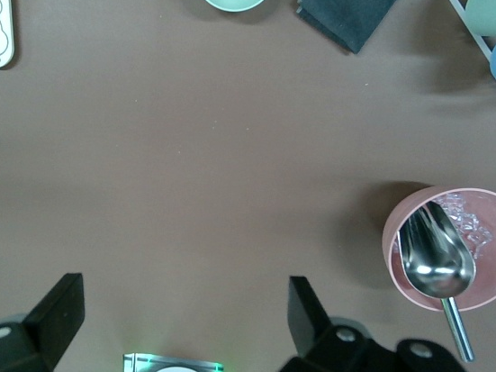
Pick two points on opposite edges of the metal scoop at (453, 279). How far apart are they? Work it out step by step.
True size ≈ 8.1 cm
Endpoints: (427, 296), (475, 265)
Apparent size = √((475 − 427)² + (296 − 265)²) = 57 px
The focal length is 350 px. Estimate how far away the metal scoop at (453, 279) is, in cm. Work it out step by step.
Distance = focal length × true size / apparent size = 350 × 8.1 / 57 = 49.7 cm
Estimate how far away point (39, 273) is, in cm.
63.7
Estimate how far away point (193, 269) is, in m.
0.622
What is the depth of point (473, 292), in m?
0.545
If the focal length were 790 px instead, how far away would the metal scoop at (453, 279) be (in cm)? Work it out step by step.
Distance = focal length × true size / apparent size = 790 × 8.1 / 57 = 112.3 cm
